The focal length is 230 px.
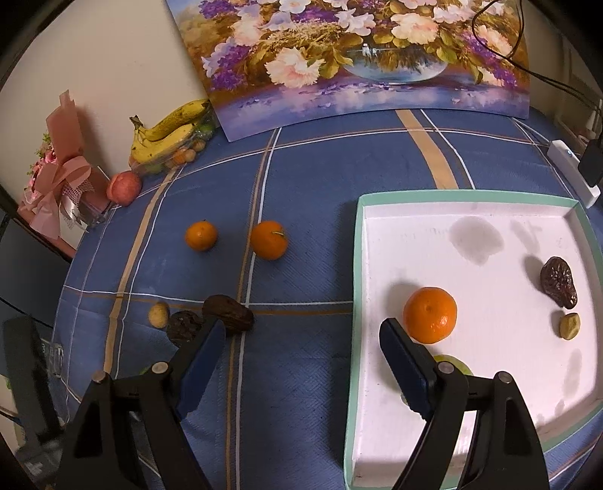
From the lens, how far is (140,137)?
1.195ft

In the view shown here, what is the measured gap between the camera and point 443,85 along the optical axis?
231mm

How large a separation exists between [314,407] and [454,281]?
146 mm

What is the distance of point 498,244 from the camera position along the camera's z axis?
154 millimetres

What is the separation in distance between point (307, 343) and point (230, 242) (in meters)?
0.14

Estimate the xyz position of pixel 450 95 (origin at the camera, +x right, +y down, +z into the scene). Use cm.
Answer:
(24.0, -26.1, 23.9)

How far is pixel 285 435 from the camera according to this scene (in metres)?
0.14

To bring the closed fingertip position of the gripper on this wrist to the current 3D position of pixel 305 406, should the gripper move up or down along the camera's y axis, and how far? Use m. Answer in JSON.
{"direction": "down", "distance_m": 0.074}

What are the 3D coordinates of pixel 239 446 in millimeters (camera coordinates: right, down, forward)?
(-51, 157, 141)

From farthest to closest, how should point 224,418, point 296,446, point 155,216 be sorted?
point 155,216, point 224,418, point 296,446

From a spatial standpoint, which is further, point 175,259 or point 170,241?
point 170,241

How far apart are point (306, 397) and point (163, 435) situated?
5.18 inches

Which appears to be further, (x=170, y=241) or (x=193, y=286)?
(x=170, y=241)

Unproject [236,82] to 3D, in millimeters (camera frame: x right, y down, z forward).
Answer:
(-102, -280, 278)

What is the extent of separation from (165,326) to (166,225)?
160 millimetres

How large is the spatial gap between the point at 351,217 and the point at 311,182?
6.9cm

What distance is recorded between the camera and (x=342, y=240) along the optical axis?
206mm

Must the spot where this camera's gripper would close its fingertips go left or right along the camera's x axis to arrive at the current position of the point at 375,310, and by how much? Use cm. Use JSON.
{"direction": "right", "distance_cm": 5.7}

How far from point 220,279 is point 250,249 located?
0.04 metres

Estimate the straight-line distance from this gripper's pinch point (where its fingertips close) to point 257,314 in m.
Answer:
0.08

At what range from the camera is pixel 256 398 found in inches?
6.29

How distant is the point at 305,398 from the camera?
0.15 metres

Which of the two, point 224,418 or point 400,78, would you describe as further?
point 400,78

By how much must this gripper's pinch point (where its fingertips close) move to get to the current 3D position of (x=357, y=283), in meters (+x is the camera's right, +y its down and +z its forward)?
(0.038, -0.020, 0.026)

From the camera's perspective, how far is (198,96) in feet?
1.16

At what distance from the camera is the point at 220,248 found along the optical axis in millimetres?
244

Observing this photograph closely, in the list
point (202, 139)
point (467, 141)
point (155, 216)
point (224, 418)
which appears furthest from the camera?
point (202, 139)
